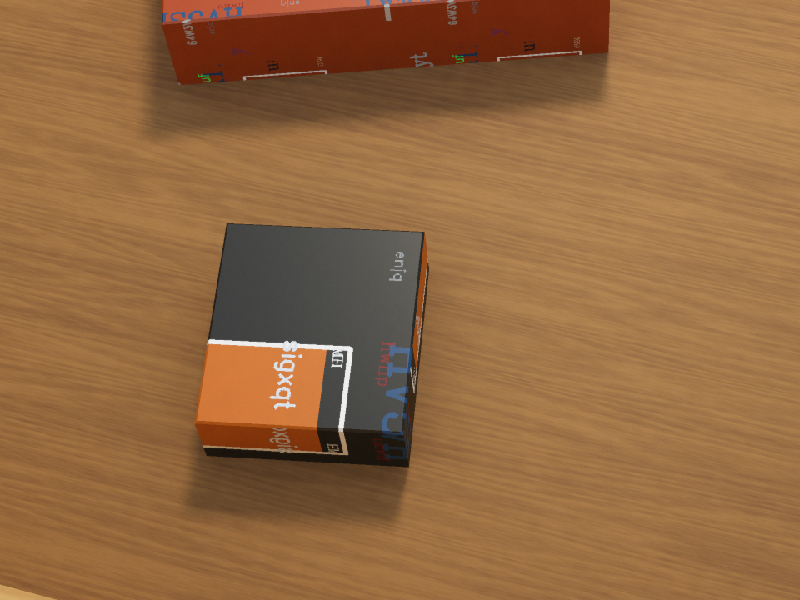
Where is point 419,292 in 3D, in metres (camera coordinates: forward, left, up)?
(0.715, -0.007, 0.003)

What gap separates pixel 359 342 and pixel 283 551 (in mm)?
76

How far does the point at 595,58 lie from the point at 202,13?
153mm

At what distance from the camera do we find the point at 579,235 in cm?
74.9

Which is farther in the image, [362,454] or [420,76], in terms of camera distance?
[420,76]

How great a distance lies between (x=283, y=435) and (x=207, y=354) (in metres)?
0.04

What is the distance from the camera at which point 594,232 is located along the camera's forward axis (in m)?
0.75

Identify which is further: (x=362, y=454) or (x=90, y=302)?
(x=90, y=302)

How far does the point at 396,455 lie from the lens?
2.294 ft

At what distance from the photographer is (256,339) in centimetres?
70.6

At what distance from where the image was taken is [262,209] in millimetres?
765

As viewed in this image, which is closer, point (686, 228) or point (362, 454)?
point (362, 454)

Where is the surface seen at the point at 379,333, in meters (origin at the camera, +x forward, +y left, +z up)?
(0.703, 0.007, -0.012)

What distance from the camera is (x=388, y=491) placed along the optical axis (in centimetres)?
70.4

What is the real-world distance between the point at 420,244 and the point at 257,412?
0.09 metres

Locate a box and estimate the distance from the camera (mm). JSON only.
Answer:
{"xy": [314, 345], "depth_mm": 703}

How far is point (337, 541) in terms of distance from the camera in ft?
2.28

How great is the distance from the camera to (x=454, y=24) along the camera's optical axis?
2.521 feet
